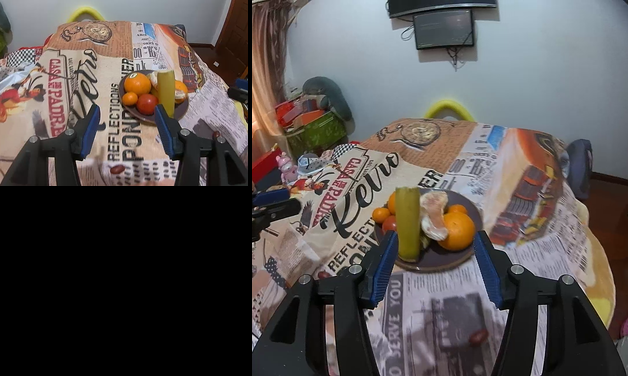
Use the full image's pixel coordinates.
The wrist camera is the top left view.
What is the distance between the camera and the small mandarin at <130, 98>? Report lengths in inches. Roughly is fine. about 11 inches
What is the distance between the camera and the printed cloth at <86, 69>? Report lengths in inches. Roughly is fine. about 14 inches
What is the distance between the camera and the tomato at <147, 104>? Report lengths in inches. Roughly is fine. about 10 inches
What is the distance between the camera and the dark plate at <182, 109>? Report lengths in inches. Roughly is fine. about 12 inches
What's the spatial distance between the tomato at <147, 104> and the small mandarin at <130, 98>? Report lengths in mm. about 37 millimetres
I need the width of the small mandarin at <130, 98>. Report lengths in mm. about 34 millimetres
